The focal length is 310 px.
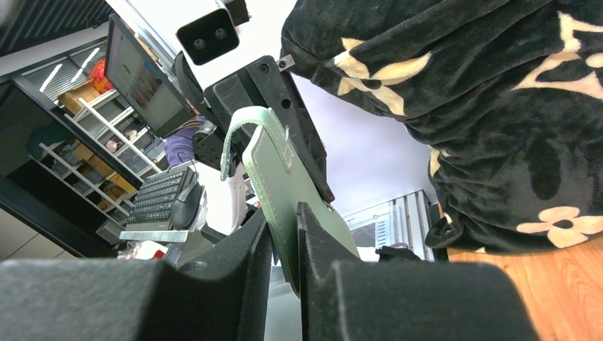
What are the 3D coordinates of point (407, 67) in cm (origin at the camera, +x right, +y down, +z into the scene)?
(14.1, -13.1, 39.5)

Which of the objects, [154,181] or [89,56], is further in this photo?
[89,56]

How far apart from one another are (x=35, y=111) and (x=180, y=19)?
5.05 metres

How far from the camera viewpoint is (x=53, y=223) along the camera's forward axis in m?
3.55

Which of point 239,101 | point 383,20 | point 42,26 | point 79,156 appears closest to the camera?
point 239,101

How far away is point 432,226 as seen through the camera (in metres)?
0.63

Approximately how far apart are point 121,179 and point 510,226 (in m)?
4.78

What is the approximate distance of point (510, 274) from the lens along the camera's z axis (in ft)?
1.62

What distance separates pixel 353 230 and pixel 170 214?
17.79 inches

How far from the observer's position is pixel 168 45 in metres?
0.65

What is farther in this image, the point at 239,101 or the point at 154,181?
the point at 154,181

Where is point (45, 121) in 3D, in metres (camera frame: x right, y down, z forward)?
(-3.364, -0.624, 4.020)

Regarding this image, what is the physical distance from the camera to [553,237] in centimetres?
47.1

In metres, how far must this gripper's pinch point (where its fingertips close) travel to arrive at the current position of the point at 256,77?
0.12

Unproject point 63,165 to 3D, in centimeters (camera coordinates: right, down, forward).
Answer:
(-326.6, -4.0, 421.1)

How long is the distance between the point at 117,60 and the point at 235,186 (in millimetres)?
401

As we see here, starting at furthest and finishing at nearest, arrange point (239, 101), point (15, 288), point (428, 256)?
point (428, 256), point (239, 101), point (15, 288)

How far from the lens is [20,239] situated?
328.8cm

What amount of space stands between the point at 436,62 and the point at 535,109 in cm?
13.3

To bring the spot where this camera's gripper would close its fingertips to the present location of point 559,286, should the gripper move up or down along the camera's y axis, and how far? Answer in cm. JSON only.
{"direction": "down", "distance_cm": 15.3}

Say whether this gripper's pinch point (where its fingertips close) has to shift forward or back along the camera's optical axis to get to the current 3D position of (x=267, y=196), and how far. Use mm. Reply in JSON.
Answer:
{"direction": "back", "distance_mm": 29}

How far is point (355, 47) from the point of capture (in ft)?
1.34

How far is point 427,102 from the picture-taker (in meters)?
0.41

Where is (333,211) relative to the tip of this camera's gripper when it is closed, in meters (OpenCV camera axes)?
(0.030, 0.010, 0.063)

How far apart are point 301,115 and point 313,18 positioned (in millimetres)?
241

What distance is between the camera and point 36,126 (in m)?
4.02
